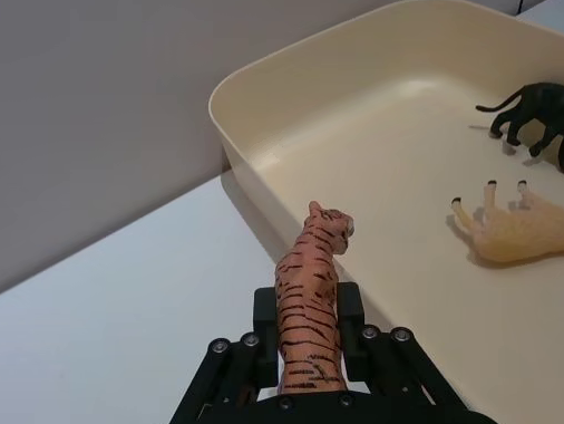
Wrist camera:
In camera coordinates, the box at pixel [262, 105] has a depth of 36.2 cm.
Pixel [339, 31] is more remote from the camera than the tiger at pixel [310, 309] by 20.6 cm.
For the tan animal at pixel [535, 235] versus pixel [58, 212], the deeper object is pixel [58, 212].
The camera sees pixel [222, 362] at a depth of 14.5 cm.
